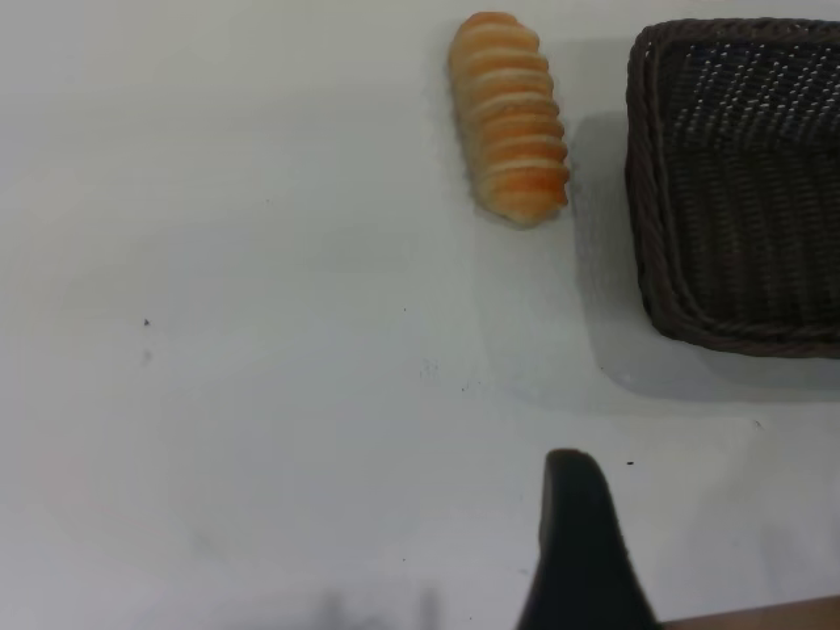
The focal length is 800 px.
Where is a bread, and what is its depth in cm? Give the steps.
Pixel: (503, 85)
Edges: (461, 128), (558, 108)
Apparent span = √((558 − 461)² + (128 − 108)²) = 99 px
Actual span ≈ 6.3 cm
Depth = focal length × actual span / apparent span = 800 × 6.3 / 99 = 50.9 cm
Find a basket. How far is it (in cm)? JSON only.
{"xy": [733, 171], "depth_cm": 53.6}
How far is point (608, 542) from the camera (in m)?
0.099
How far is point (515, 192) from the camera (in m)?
0.490
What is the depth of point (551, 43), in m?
0.566
